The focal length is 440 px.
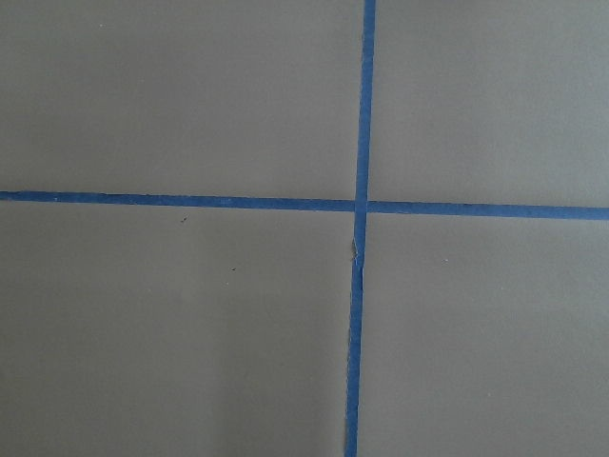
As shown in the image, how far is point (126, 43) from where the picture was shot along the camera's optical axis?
0.420 meters

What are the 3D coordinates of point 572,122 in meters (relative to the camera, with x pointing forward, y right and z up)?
(0.363, 0.221, 0.087)

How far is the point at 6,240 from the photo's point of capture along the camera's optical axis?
0.420 metres

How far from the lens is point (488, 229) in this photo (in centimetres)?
36.5

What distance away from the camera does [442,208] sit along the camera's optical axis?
1.216ft

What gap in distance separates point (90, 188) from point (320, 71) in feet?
0.783

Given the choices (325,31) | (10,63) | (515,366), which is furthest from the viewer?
(10,63)

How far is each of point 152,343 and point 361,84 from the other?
0.969ft

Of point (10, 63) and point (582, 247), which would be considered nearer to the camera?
point (582, 247)

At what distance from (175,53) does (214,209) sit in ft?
0.503

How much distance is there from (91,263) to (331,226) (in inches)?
8.84

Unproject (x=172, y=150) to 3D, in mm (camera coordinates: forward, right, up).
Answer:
(405, -122, 70)

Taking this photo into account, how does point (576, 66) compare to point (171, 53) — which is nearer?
point (576, 66)

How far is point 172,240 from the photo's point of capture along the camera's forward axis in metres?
0.399

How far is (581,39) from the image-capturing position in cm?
36.7

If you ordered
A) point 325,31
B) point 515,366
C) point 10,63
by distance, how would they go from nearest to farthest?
1. point 515,366
2. point 325,31
3. point 10,63

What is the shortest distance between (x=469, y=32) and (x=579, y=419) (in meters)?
0.330

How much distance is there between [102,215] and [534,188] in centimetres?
38.1

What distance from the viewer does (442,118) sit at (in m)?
0.376

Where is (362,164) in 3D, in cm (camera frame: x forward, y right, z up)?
(38.2, 4.9, 5.5)

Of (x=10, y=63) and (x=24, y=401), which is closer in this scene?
(x=24, y=401)

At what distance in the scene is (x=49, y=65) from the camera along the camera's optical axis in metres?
0.429

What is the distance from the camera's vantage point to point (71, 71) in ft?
1.395
